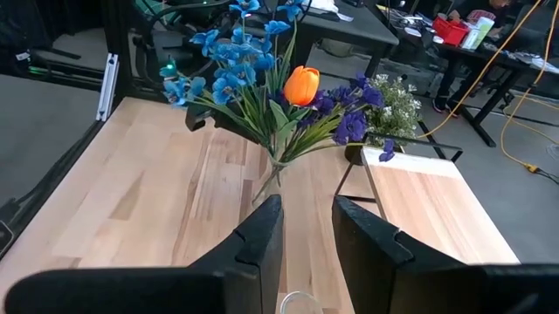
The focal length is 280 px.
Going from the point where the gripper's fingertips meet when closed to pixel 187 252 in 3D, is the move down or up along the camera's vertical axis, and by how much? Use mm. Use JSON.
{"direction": "down", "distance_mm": 134}

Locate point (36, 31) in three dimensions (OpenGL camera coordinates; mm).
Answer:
(-1796, 906, -2025)

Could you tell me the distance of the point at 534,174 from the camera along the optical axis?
8.478ft

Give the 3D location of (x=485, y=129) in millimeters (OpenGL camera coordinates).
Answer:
(2138, 297, -2997)

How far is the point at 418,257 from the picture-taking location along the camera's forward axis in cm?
6.0

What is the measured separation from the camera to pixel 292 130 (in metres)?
0.390

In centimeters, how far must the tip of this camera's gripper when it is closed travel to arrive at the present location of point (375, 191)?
37.1

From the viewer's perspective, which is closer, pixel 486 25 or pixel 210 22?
pixel 210 22

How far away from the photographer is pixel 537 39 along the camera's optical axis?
2443 millimetres

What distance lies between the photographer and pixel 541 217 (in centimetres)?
214.1

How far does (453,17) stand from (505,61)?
1.821 ft

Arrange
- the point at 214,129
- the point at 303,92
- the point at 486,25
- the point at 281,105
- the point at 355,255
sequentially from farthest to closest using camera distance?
1. the point at 486,25
2. the point at 214,129
3. the point at 281,105
4. the point at 303,92
5. the point at 355,255

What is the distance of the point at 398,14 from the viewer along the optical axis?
244.5cm

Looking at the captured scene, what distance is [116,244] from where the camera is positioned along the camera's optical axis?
17.00 inches

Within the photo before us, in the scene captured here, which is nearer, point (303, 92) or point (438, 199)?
point (303, 92)

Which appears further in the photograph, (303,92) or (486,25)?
(486,25)

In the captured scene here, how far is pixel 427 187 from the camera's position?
48.0 cm

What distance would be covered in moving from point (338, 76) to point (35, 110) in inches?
102.54

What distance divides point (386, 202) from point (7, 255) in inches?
21.32

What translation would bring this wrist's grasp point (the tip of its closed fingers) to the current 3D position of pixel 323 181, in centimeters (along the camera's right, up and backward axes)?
(7.8, -3.7, -53.6)

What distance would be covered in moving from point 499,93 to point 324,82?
175.6 cm

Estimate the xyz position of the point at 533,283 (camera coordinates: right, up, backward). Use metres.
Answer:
(0.031, -0.016, -0.036)

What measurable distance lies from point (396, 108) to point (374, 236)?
56.4 cm

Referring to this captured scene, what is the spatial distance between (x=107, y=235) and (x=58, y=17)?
2.666 meters

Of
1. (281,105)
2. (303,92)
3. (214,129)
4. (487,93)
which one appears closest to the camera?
(303,92)

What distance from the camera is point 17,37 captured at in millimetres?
606

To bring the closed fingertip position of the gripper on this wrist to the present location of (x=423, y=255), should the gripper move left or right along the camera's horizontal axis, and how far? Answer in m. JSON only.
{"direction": "right", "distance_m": 0.020}
